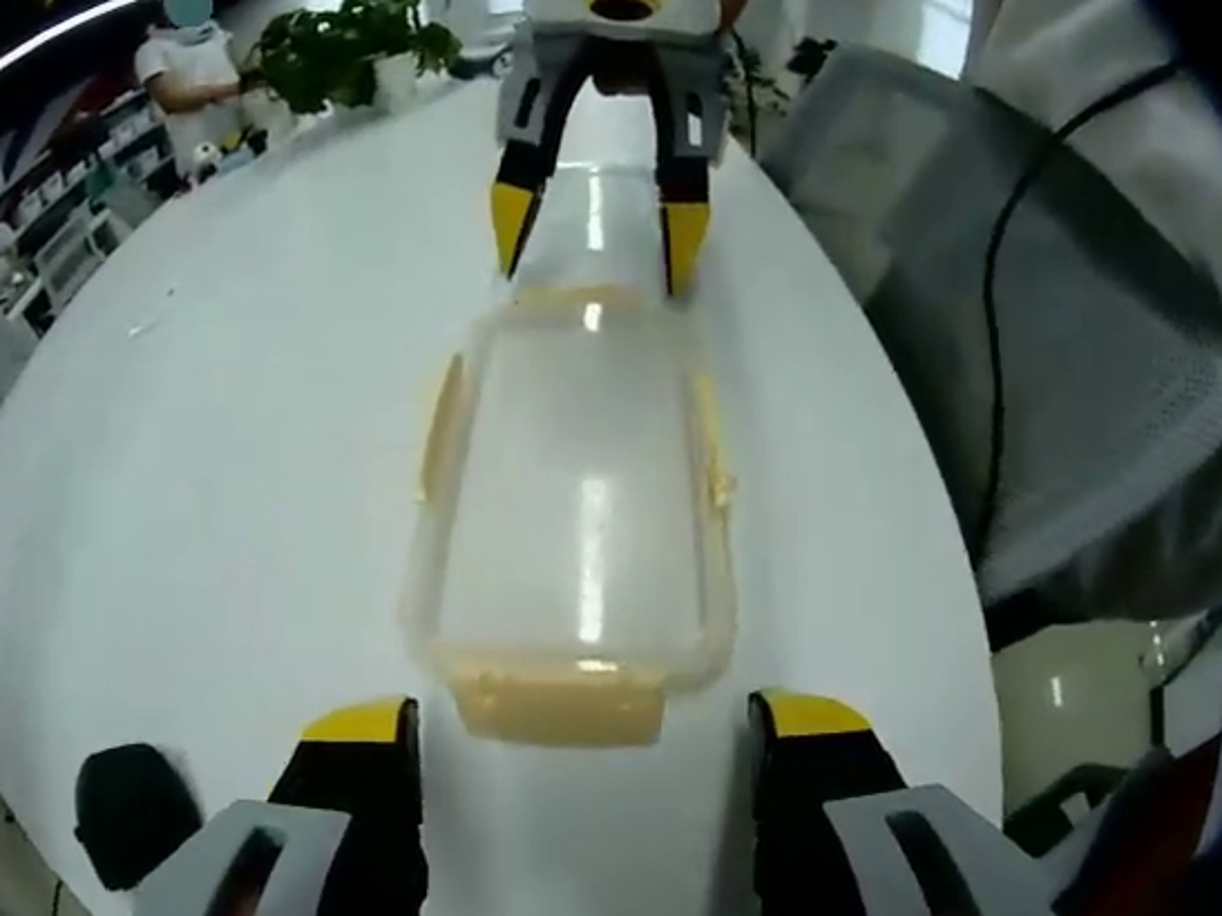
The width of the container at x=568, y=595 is 11.6 centimeters.
